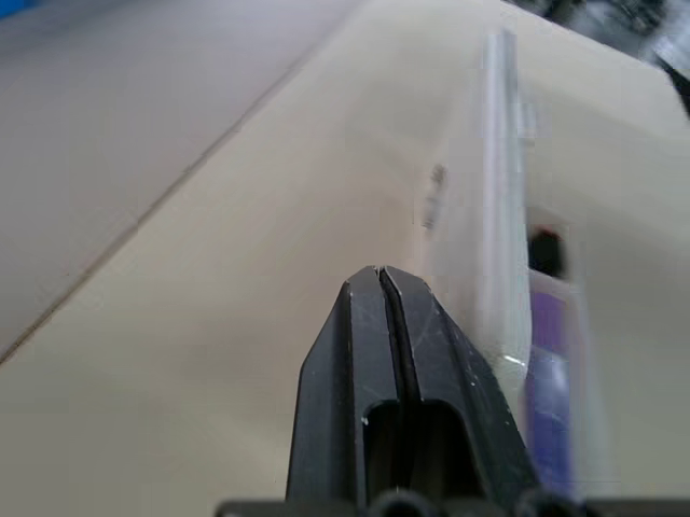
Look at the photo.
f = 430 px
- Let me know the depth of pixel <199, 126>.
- 0.246 metres.
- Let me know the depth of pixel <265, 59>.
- 0.314 metres.
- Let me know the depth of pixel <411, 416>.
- 0.061 metres.
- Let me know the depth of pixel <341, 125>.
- 0.284 metres.
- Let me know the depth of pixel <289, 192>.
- 0.229 metres.
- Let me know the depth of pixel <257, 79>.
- 0.295 metres.
